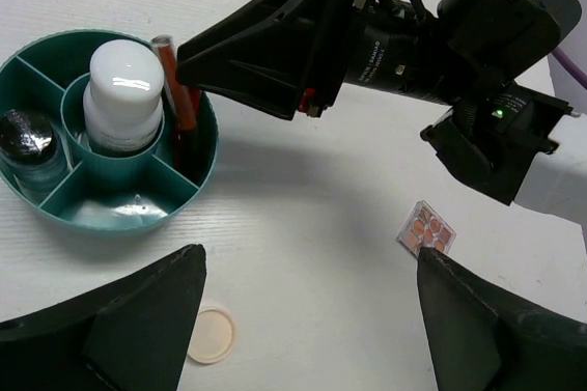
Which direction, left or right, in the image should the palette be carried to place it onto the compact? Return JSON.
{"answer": "left"}

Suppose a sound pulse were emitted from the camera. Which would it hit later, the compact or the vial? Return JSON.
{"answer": "the compact"}

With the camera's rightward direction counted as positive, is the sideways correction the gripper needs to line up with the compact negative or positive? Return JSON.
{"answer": "negative"}

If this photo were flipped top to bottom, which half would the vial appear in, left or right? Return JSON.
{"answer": "left"}

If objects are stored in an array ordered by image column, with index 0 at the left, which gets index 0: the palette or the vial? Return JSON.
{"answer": "the vial"}

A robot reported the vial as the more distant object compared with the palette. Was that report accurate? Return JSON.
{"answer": "no"}

